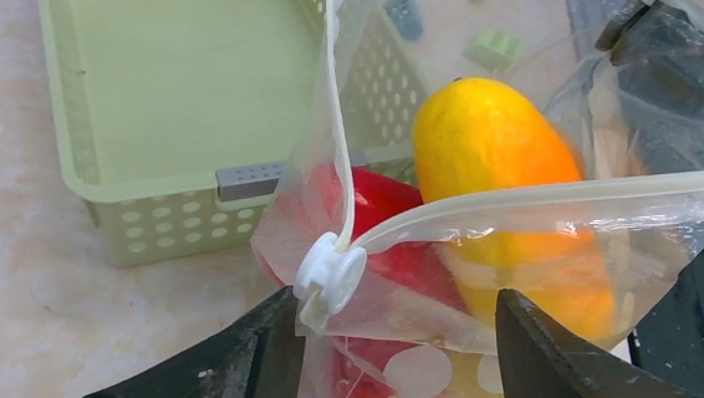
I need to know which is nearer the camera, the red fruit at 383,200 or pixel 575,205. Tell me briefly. Pixel 575,205, I think.
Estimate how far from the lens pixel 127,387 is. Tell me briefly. Somewhere near 83 mm.
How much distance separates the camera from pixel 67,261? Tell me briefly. Maybe 319 mm.
